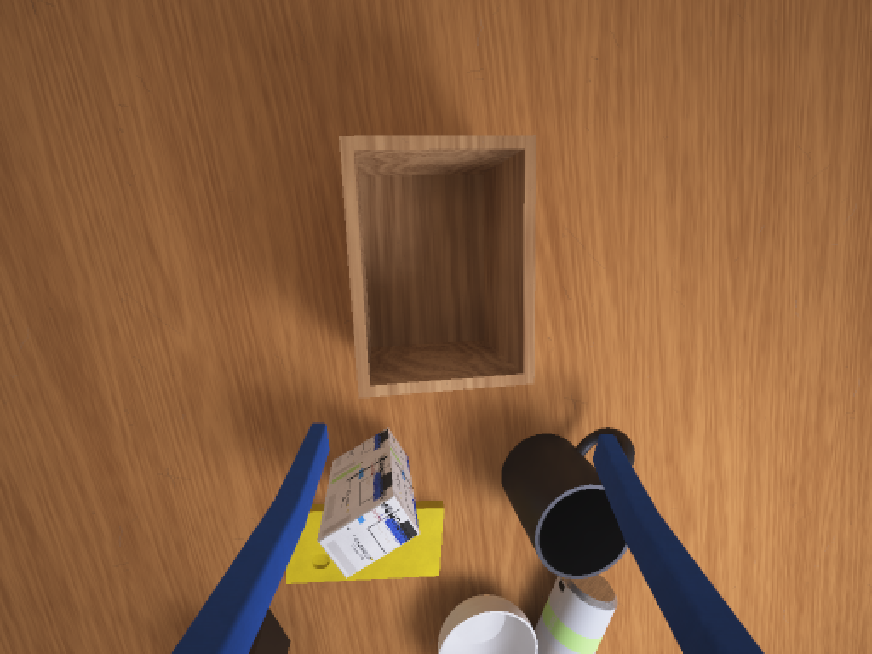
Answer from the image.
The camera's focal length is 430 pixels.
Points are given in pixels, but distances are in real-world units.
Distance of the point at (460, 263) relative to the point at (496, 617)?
about 343 mm
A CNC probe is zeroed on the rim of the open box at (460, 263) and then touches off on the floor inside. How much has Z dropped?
about 96 mm
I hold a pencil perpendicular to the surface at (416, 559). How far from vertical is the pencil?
about 0 degrees
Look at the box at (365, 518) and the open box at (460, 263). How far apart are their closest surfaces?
about 66 mm
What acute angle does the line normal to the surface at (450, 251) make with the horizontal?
about 90 degrees
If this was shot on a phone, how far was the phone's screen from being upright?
about 76 degrees
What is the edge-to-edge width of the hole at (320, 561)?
about 15 mm
